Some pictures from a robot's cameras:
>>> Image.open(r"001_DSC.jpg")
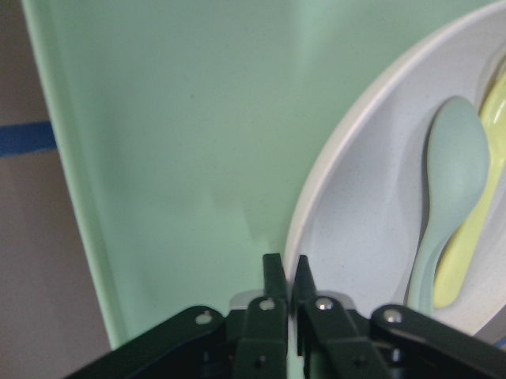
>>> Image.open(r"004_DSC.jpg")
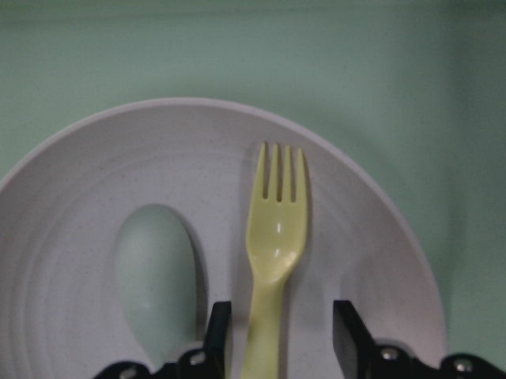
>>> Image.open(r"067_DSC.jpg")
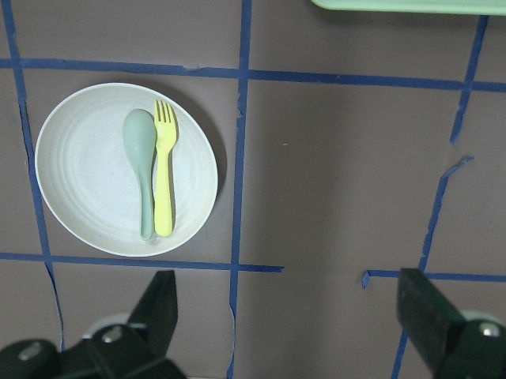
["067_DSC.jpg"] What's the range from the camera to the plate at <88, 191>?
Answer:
about 0.431 m
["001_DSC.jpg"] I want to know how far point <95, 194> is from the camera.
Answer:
about 0.152 m
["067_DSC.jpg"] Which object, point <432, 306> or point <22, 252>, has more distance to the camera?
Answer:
point <22, 252>
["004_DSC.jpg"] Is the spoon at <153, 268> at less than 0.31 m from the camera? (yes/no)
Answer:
yes
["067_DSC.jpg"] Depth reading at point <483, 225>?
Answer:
about 0.448 m
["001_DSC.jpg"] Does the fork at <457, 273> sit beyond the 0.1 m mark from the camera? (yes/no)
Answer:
yes
